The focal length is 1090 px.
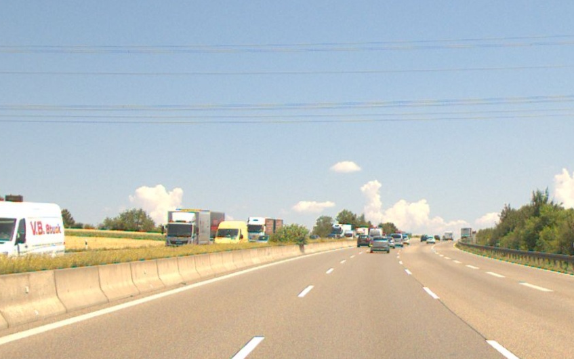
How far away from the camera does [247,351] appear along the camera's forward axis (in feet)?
48.4

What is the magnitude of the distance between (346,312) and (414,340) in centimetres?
654

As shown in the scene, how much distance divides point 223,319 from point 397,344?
5416 mm

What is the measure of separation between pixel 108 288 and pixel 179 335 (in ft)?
28.8

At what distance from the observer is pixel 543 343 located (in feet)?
53.7

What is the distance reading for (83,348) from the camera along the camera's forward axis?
50.0ft

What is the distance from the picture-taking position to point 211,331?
18.0 m

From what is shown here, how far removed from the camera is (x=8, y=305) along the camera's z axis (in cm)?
1848

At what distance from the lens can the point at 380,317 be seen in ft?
69.3

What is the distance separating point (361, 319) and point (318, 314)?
5.78ft

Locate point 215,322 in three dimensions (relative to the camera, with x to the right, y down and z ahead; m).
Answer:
(-1.27, 2.45, 19.65)

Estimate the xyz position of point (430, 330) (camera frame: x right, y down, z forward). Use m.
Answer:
(2.44, 2.44, 18.43)

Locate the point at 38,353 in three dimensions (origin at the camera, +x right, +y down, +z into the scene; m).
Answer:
(-3.23, 2.16, 14.52)

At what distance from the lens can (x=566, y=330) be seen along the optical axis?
18598 mm

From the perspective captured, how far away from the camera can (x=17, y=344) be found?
51.7ft

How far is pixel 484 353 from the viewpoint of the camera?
14542mm

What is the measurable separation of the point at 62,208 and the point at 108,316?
20.2 m

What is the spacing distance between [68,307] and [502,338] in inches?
361
